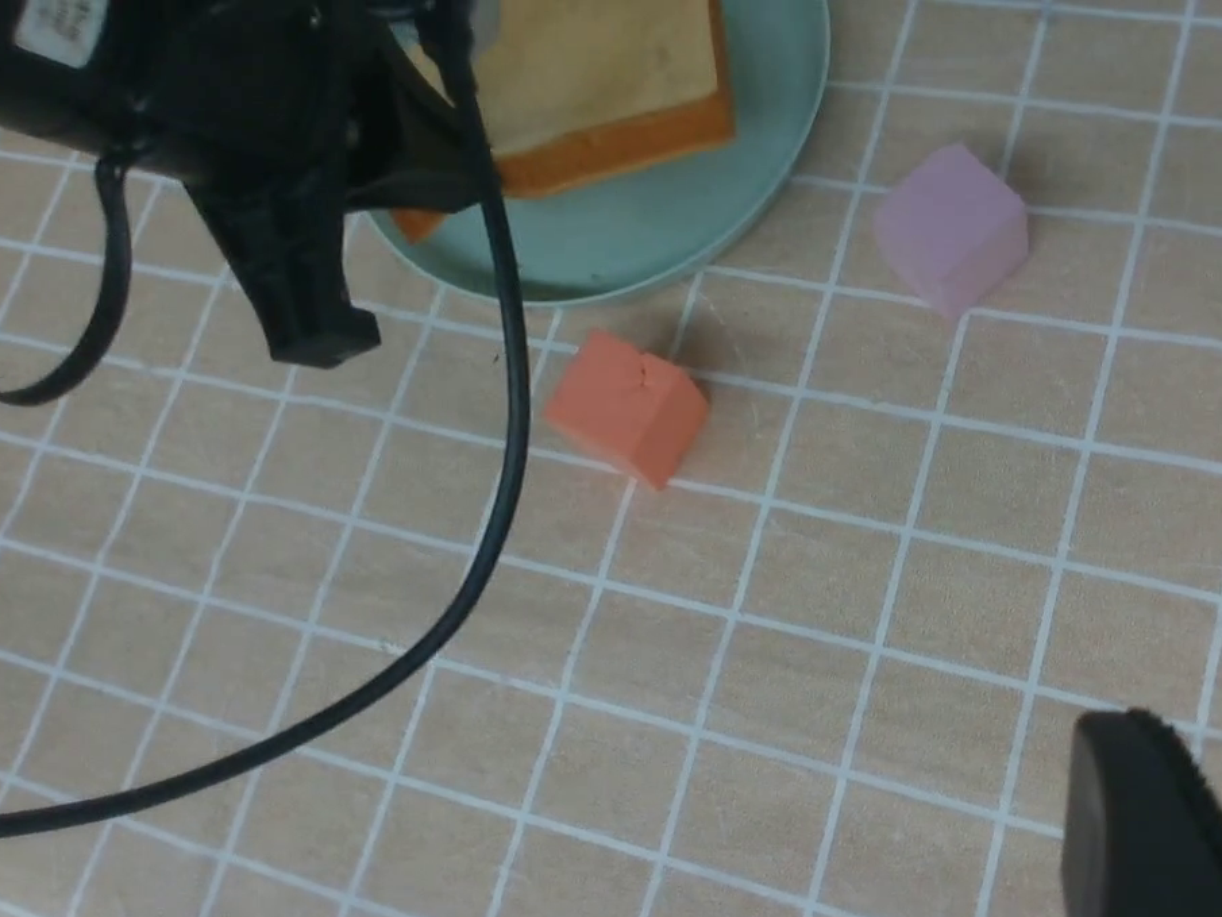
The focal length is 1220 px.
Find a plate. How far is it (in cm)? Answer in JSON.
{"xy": [621, 234], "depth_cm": 44.7}
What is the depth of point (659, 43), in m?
0.397
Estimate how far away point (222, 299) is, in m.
0.483
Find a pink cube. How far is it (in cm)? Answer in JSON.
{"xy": [951, 218], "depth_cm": 38.3}
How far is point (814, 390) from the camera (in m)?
0.413
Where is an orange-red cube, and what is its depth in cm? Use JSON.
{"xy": [627, 409], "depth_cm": 38.9}
